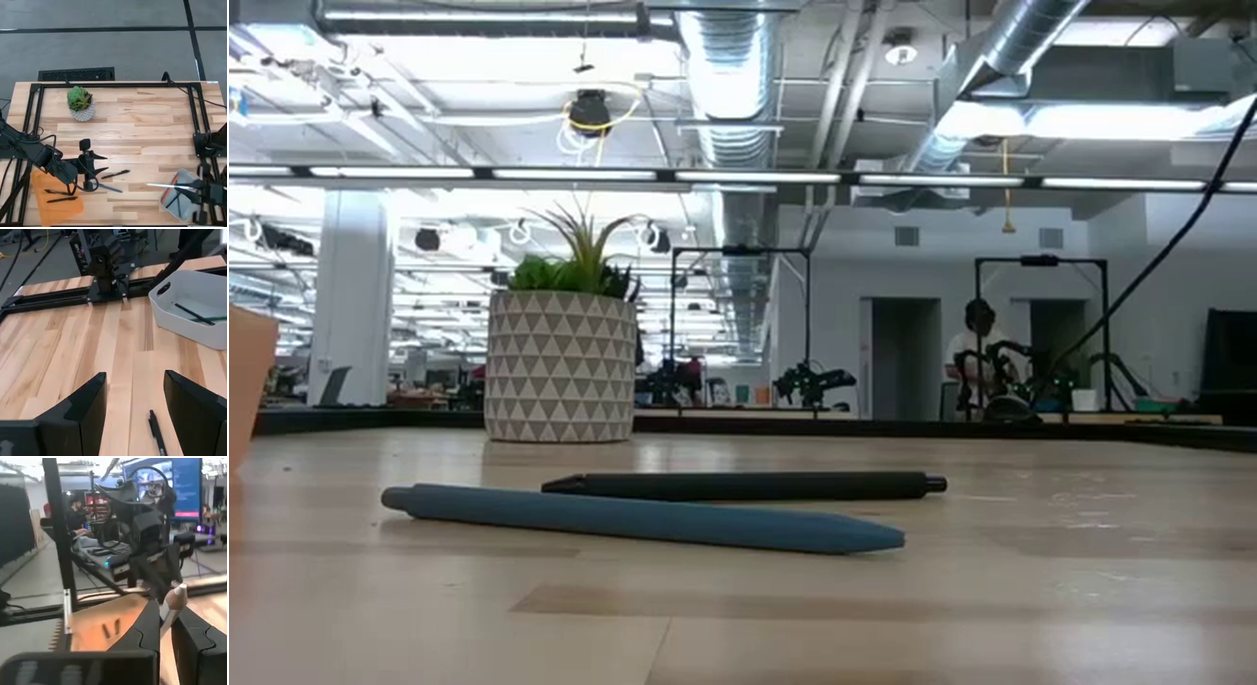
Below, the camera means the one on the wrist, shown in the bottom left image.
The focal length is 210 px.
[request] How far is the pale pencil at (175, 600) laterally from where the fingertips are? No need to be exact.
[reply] Right by 3 mm
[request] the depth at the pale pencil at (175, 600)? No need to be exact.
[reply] Roughly 88 mm
